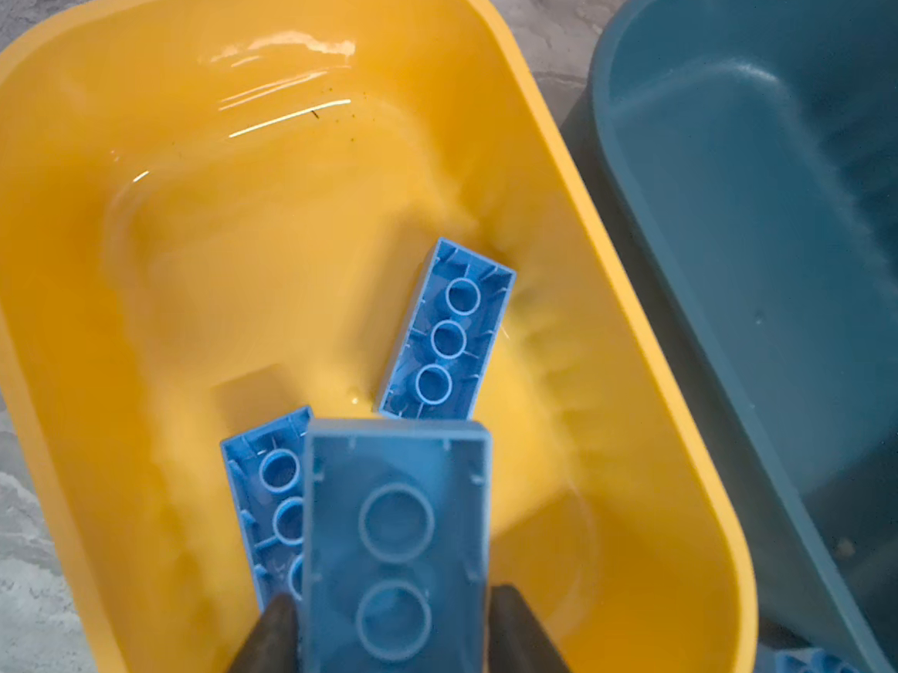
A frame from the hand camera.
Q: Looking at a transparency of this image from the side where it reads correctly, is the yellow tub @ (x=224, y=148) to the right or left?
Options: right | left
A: left
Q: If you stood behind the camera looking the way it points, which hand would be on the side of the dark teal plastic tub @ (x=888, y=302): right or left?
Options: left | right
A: right
